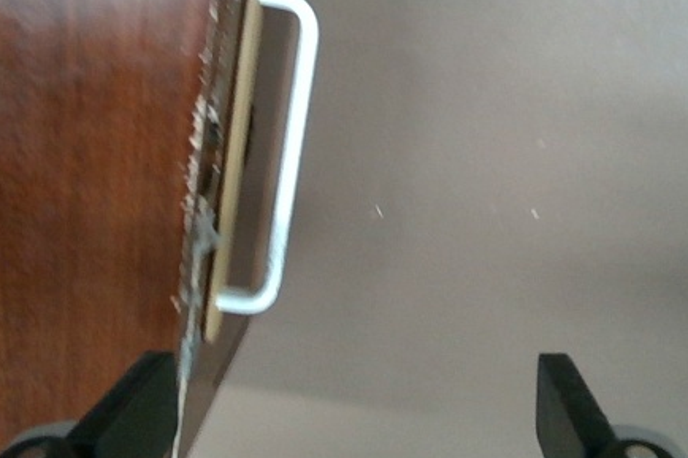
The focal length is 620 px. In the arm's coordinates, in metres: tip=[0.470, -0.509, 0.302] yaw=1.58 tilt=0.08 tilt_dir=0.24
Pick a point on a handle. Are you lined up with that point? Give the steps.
Handle: pixel (233, 300)
Spot straight below the gripper: (374, 168)
Gap right in the picture ≈ -0.070 m
Gap up in the picture ≈ -0.035 m
Picture right, in the arm's axes = (cos(yaw), sin(yaw)) = (cos(1.58), sin(1.58)) = (-0.009, 1.000)
Picture up, in the arm's axes = (-sin(yaw), cos(yaw)) = (-1.000, -0.009)
Move = gap right · picture right + gap up · picture up = -0.070 · (-0.009, 1.000) + (-0.035) · (-1.000, -0.009) = (0.036, -0.070) m
New position = tip + move = (0.470, -0.509) + (0.036, -0.070) = (0.506, -0.579) m
Length of the move = √(0.036² + (-0.070)²) = 0.079 m
Lined up (within 0.02 m)? 0.079 ≥ 0.02, so no
